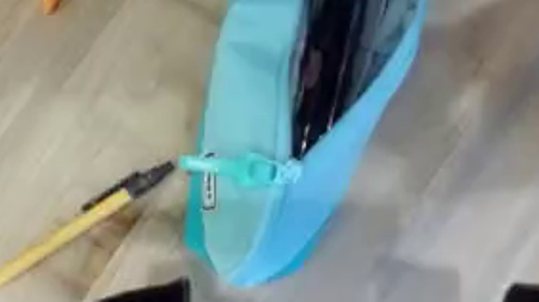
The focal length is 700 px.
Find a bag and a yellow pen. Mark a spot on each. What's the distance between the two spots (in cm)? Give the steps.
Bag: pixel (325, 10), depth ≈ 40.6 cm
Yellow pen: pixel (140, 182), depth ≈ 44.0 cm
Gap in the image plane ≈ 14.7 cm
Depth gap = 44.0 - 40.6 = 3.4 cm
Distance = √(gap in the image plane² + depth gap²) = √(14.7² + 3.4²) = 15.1 cm
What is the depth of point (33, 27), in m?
0.458
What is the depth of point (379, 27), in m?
0.400
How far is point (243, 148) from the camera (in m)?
0.373
